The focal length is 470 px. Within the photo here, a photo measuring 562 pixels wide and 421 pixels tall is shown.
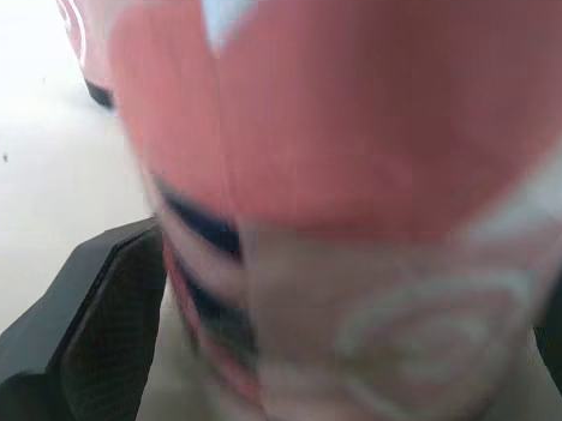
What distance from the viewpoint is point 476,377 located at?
70 millimetres

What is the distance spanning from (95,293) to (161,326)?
0.028m

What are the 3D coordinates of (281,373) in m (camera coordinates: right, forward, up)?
(0.000, 0.070, -0.024)

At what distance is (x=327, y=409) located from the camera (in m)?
0.071

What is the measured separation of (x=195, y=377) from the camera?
83 millimetres

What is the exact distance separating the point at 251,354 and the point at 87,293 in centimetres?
2.5

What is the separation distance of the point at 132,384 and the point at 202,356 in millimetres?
17

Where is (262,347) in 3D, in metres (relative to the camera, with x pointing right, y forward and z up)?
(-0.003, 0.069, -0.020)

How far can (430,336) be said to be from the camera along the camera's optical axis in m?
0.063

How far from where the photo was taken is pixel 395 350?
63 millimetres

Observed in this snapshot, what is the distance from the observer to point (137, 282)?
7.2 cm

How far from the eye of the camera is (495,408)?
0.074 metres

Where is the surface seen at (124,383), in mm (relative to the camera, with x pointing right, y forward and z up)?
(-23, 69, -25)

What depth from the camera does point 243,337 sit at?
0.232 ft

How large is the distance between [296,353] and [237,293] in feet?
0.039

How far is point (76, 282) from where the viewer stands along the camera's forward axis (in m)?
0.066

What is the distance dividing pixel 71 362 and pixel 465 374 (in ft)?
0.179
